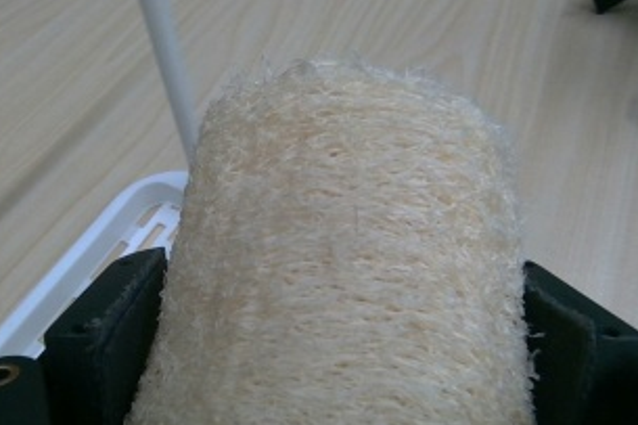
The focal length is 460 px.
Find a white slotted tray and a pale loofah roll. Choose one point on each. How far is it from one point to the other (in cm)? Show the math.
White slotted tray: pixel (134, 225), depth ≈ 20.9 cm
Pale loofah roll: pixel (335, 390), depth ≈ 5.6 cm
Gap across the image ≈ 7.9 cm
Depth gap = 20.9 - 5.6 = 15.3 cm
Distance = √(gap across the image² + depth gap²) = √(7.9² + 15.3²) = 17.2 cm
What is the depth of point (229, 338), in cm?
6.3
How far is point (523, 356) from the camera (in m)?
0.072
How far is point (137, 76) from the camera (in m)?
0.263
